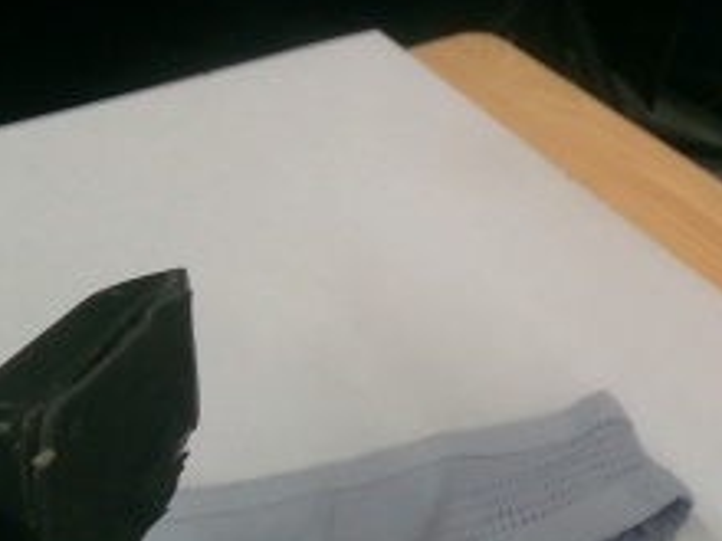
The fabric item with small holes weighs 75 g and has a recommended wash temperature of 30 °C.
distance camera pixel (241, 67)
(in mm) Answer in JSON. -> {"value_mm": 461}
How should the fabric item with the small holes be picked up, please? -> Pinch its edge gently and lift.
I want to know how far the spot @ (552, 490) is from the camera. (in mm) Answer in JSON. -> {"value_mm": 212}
Work out how far pixel (434, 286) is from the camera's viewpoint. (in mm) Answer in JSON. -> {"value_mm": 319}
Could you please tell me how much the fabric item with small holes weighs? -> The fabric item weighs 75 g.
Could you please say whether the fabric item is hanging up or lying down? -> The fabric item is lying down on the surface.
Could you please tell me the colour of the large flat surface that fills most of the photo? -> The large flat surface is white.
Need the closer of pixel (710, 8) and pixel (129, 231) to the camera. Answer in JSON. -> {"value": "pixel (129, 231)"}
